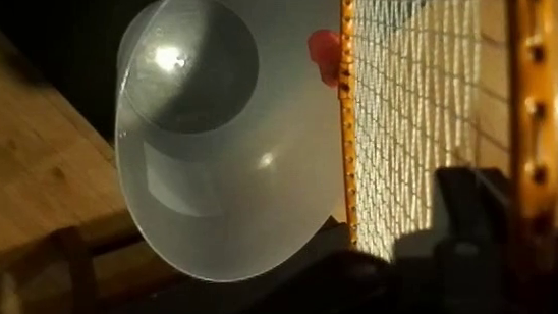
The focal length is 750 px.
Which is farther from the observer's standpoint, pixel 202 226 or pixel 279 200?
pixel 279 200

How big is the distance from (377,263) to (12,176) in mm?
1550

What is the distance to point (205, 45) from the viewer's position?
845 mm

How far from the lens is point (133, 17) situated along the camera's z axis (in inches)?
32.42

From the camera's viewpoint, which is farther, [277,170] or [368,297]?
[277,170]

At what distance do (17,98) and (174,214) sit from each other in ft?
3.326

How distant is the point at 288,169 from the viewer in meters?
0.746

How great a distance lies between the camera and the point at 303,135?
78.2cm

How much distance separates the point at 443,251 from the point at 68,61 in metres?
0.746

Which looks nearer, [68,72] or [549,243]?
[549,243]

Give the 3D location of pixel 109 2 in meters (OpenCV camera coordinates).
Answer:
(-0.180, -0.166, 0.813)

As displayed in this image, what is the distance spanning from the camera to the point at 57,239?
162.2cm

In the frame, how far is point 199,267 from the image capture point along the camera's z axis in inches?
22.13

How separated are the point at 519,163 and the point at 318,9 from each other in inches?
22.79

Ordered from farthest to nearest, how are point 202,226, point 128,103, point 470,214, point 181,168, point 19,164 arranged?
1. point 19,164
2. point 181,168
3. point 202,226
4. point 128,103
5. point 470,214

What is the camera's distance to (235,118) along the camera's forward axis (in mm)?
867

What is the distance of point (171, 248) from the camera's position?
56.4 centimetres

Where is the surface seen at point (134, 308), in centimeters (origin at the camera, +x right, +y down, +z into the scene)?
(-22.5, 23.9, 122.0)

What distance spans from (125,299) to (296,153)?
590 mm

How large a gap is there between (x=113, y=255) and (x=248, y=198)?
37.96 inches

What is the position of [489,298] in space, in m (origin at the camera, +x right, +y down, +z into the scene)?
(0.030, 0.020, 0.105)

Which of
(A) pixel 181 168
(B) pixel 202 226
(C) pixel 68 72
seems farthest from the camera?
(C) pixel 68 72

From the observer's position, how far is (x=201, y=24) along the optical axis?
0.837 metres
